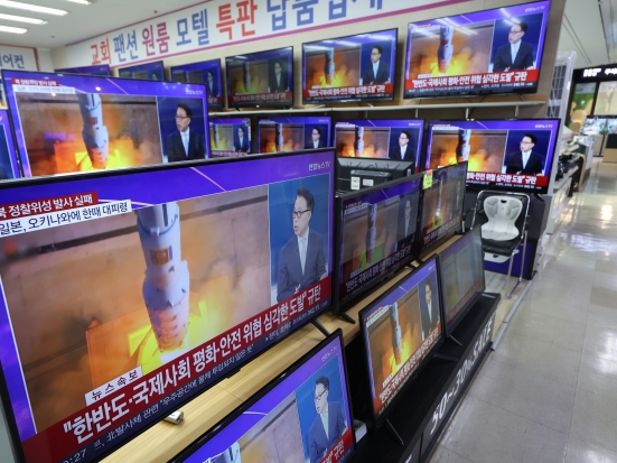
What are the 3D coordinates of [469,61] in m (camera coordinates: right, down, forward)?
(1.61, -1.70, 3.62)

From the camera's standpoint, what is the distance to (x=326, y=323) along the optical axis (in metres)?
1.40

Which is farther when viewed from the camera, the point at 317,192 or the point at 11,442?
the point at 317,192

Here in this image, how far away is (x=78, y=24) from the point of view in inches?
304

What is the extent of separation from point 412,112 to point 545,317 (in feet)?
8.98

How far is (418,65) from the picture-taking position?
3999 mm

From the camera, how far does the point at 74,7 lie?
669cm

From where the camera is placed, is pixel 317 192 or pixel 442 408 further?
pixel 442 408

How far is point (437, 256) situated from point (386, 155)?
9.44 feet

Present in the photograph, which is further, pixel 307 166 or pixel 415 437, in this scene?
pixel 415 437

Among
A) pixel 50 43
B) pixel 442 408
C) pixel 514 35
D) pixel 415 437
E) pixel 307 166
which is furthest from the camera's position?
pixel 50 43

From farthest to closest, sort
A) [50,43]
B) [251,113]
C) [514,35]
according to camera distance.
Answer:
1. [50,43]
2. [251,113]
3. [514,35]

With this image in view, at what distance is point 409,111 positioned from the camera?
14.9 feet

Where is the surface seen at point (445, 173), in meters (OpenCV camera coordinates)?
(0.76, -0.32, 2.02)

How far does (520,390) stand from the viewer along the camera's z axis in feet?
7.31

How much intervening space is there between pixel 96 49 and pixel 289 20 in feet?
19.3

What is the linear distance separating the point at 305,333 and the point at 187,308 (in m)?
0.57

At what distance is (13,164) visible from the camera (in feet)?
10.0

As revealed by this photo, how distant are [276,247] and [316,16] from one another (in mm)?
4810

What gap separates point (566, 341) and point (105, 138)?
3.97m

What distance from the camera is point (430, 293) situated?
1727mm

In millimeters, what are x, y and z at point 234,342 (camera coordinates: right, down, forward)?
(-197, 297, 1006)

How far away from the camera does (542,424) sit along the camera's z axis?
6.48 feet
